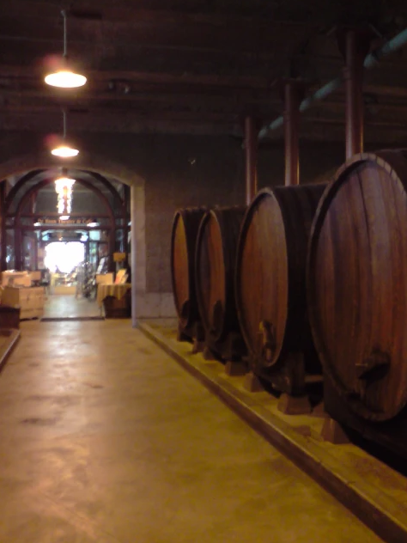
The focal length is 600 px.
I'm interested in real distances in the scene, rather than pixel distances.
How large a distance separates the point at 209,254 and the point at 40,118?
565 centimetres

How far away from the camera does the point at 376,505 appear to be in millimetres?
2527

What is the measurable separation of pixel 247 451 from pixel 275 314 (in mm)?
923

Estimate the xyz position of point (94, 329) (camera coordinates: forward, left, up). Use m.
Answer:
(9.91, 1.80, -0.96)

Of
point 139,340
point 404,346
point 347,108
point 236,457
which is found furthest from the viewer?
point 139,340

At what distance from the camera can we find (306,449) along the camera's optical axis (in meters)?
3.25

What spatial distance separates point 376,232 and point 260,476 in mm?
1440

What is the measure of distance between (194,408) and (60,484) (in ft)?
5.59

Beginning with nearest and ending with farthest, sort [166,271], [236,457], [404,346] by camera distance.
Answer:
1. [404,346]
2. [236,457]
3. [166,271]

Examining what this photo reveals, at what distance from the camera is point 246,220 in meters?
4.49

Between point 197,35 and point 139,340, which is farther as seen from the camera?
point 139,340

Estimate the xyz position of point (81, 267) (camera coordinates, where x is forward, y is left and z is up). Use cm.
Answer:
(2418, 496, 16)

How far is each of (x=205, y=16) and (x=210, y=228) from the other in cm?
231

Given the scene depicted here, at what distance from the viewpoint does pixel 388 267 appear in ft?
8.74

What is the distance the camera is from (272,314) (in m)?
4.07

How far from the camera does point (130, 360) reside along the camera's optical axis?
685cm

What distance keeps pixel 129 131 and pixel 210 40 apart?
142 inches

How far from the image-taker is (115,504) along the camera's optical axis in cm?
284

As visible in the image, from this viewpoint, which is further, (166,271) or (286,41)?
(166,271)

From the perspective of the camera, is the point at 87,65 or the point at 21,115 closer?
the point at 87,65

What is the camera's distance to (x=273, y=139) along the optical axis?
11.0 meters

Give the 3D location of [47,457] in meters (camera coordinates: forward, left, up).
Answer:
(3.49, 0.91, -1.09)

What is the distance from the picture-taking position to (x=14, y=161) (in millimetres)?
10154
